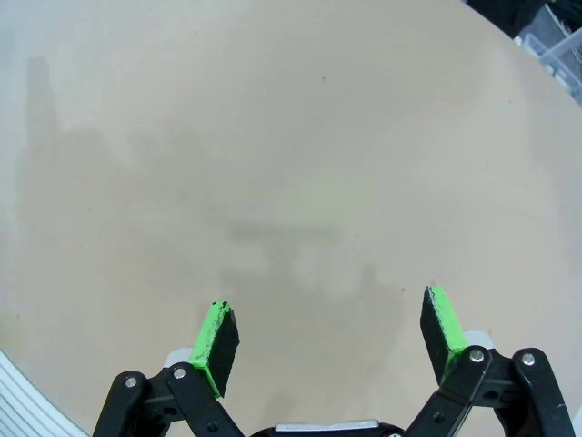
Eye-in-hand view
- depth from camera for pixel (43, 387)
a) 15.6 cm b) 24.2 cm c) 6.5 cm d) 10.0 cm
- b
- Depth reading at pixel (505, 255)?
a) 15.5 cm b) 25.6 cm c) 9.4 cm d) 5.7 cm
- b
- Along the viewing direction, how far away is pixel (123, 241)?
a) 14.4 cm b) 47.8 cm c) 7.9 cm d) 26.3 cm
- d
